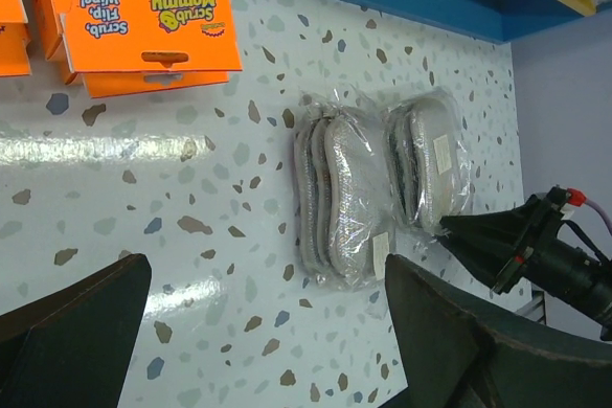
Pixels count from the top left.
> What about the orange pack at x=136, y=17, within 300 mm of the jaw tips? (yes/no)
Yes.
